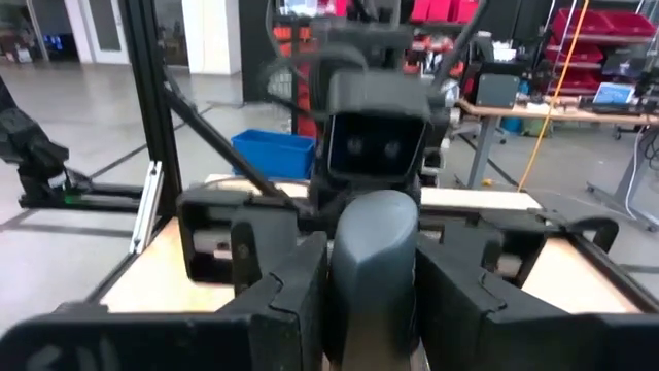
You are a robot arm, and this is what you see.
Estimate depth: the spot at [70, 98].
about 438 cm

depth from camera for the spot at [201, 21]
about 491 cm

how far between the spot at [70, 98] and the spot at [531, 259]
about 565 cm

I need to know which is nearer the camera, the spot at [428, 131] or the spot at [160, 274].
the spot at [428, 131]

Going by depth from the camera, is the spot at [545, 198] the nearer one relative to the spot at [531, 259]? (Y/N)
N

What's the depth to the spot at [115, 160]?
about 274 cm

